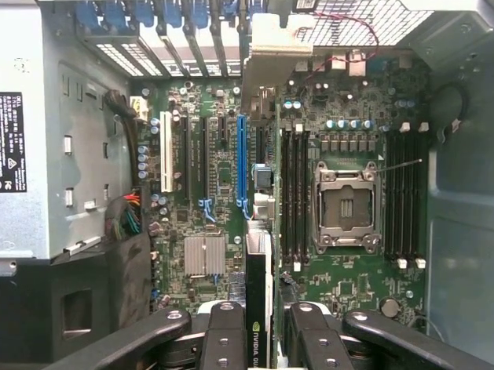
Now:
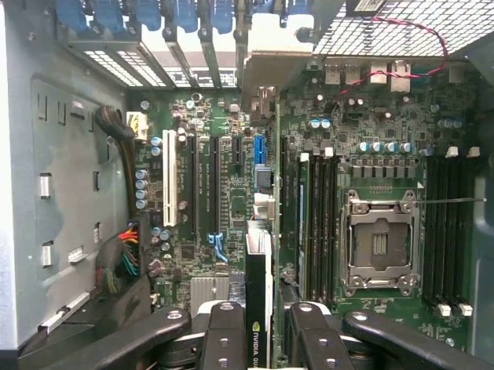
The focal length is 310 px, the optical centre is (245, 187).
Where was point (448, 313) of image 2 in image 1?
[404, 266]
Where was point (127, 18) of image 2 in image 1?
[129, 18]
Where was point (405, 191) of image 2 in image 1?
[367, 162]
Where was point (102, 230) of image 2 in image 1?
[110, 191]
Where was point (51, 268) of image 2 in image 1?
[72, 208]
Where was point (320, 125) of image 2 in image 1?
[292, 106]
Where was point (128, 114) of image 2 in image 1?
[131, 98]
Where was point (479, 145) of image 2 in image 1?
[428, 121]
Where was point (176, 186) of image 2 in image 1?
[172, 160]
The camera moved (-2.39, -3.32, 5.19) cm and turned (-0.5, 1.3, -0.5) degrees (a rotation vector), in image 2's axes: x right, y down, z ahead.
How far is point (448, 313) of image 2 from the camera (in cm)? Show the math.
In image 1: (404, 266)
Lens distortion: small
Without the rotation = (404, 266) rotated by (0.5, -1.3, 0.5) degrees = (394, 264)
Parallax in x = 394 - 448 = -54 px
Pixels from centre = 394 - 245 = 149 px
Depth = (focal length * move right - pixels from centre * move ahead) / parallax = (310 * (-2.39) - 149 * 5.19) / (-54) = (-740.9 - 773.31) / (-54) = -1514.21 / (-54) = 28.0 cm
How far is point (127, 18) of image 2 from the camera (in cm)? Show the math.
In image 1: (129, 18)
Lens distortion: small
Without the rotation = (129, 18) rotated by (0.5, -1.3, 0.5) degrees = (122, 12)
Parallax in y = 12 - 18 = -6 px, too small to triangulate
Depth ~ 17.1 cm
